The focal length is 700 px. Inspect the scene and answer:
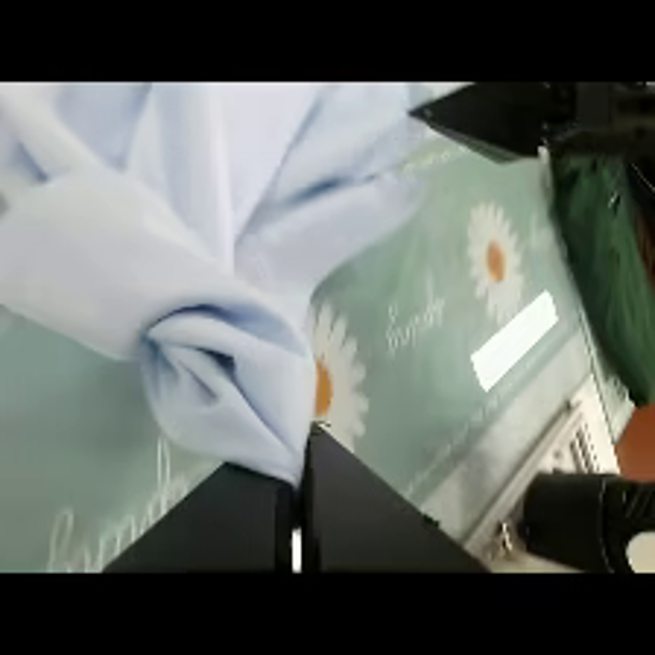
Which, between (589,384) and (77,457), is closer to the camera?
(77,457)

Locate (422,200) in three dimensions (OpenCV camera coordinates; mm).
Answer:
(104, -122, 619)

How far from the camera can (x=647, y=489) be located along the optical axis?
1.962 ft

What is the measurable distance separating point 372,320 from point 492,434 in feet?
0.666

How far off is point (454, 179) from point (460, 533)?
1.066 ft

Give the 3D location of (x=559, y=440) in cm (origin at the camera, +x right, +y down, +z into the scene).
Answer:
(26.9, 10.7, 74.1)

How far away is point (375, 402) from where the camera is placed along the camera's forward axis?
0.537m

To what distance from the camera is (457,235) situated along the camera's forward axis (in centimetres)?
66.0

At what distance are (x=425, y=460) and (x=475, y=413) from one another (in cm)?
9.6

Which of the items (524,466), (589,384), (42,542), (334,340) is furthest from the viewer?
(589,384)

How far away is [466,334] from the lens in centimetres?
65.2

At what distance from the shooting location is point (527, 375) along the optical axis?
2.425 feet

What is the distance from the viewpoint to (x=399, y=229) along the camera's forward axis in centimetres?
58.8

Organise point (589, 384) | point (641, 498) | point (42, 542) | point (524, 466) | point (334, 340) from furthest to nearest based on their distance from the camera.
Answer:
1. point (589, 384)
2. point (524, 466)
3. point (641, 498)
4. point (334, 340)
5. point (42, 542)

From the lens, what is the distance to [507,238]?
2.423ft

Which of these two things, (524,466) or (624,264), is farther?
(624,264)

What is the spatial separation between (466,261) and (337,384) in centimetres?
23.2

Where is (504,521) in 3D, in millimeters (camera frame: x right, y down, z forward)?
(178, 164, 627)

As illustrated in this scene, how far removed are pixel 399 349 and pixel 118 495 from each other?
10.91 inches

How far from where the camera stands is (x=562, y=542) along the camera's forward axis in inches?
24.33

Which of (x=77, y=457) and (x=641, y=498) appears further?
(x=641, y=498)

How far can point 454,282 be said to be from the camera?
64.8 cm

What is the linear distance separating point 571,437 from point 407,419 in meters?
0.295
